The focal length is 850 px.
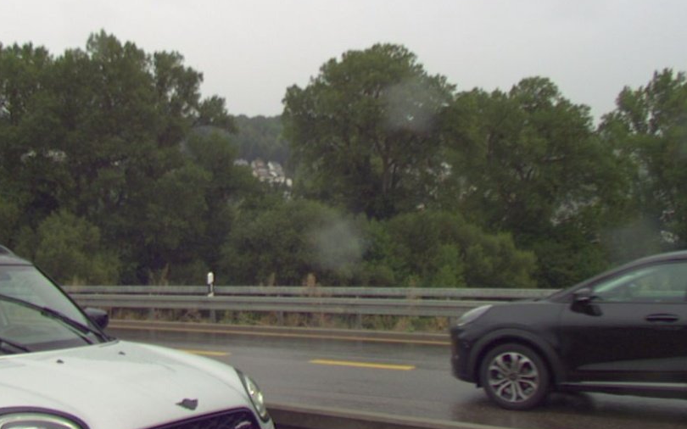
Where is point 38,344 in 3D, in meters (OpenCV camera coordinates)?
(-1.67, 0.69, 4.39)

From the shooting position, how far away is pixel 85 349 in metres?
4.55

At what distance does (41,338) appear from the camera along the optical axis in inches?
186

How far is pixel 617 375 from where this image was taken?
8.19m

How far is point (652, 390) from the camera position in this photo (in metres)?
8.11

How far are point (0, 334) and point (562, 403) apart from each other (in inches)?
222

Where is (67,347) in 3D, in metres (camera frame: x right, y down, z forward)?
(-1.55, 0.72, 4.54)

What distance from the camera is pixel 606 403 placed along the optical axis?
8321 mm

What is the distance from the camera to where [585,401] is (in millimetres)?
8331

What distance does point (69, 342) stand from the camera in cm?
467

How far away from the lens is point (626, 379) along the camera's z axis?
820cm

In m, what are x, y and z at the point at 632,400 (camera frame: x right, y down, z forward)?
(2.49, 1.63, 8.16)

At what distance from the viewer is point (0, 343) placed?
4.23 meters
